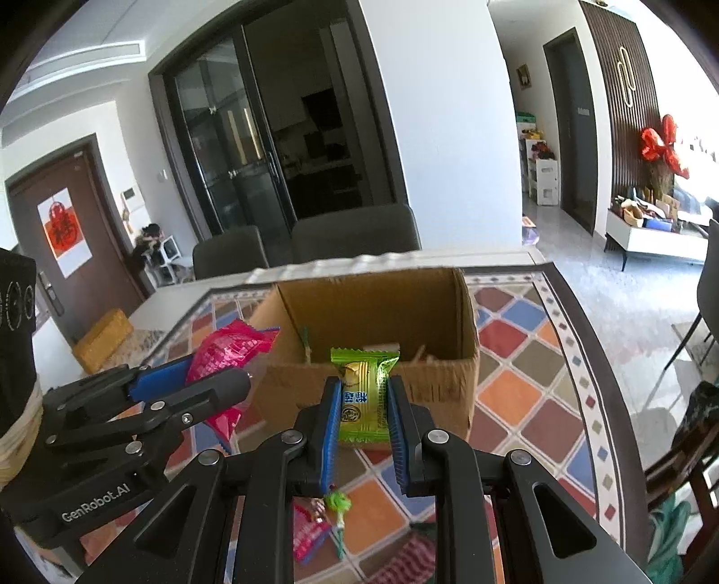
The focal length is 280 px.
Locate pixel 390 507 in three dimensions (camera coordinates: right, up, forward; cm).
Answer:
(2.7, -20.3, 23.1)

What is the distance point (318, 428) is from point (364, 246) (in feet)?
2.254

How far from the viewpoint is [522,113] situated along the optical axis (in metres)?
2.646

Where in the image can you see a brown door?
(59, 216)

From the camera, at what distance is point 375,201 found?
1585mm

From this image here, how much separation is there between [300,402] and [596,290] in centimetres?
200.6

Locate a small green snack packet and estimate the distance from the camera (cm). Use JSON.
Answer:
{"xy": [363, 395], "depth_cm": 11.2}

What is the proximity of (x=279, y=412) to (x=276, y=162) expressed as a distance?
1574 mm

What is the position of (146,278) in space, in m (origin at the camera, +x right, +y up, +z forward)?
(-1.842, 0.261, 1.806)

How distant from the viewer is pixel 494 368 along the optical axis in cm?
34.3

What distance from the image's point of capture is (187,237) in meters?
1.795

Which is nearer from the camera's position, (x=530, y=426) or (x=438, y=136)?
(x=530, y=426)

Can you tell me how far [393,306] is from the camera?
333 mm

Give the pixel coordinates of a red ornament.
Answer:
[663, 146]

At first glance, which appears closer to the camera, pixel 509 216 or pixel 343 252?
pixel 343 252

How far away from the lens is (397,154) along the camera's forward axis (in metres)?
1.179

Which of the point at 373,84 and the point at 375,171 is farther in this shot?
the point at 375,171

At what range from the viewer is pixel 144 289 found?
1.850 meters

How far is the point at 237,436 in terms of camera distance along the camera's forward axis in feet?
1.111

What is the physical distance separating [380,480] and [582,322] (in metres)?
0.388
